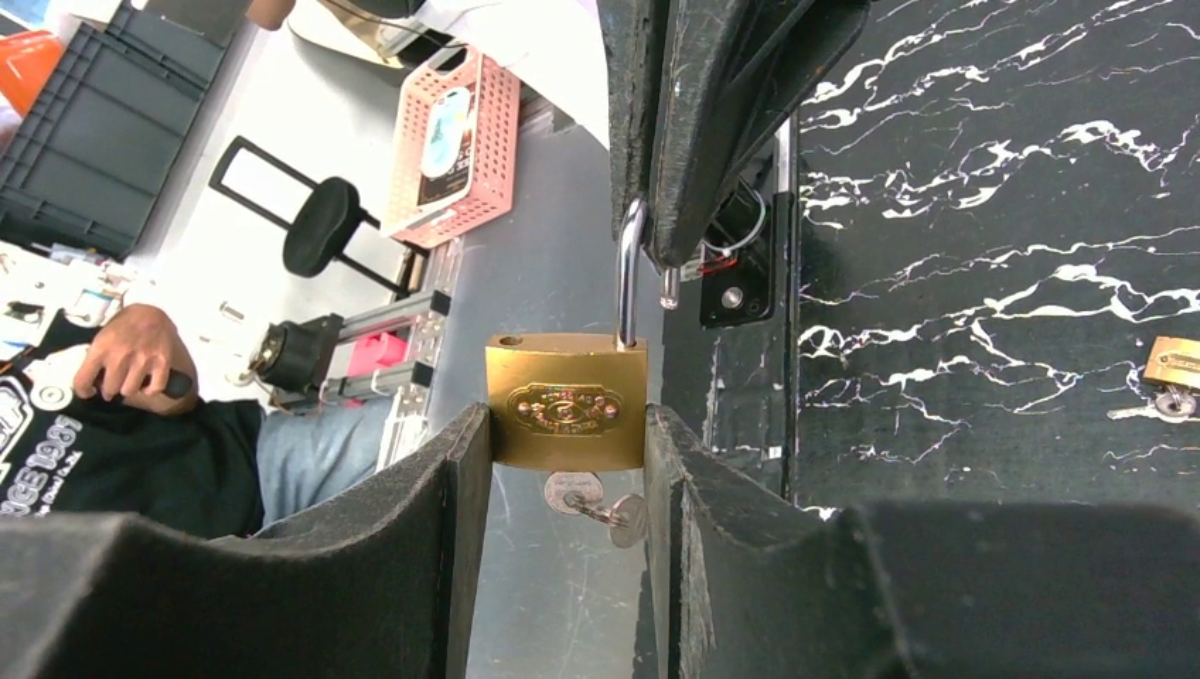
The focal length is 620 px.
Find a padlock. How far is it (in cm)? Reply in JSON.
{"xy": [568, 378], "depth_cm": 13.8}
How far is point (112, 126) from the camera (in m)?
1.791
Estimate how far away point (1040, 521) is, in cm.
3.3
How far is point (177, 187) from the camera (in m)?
1.895
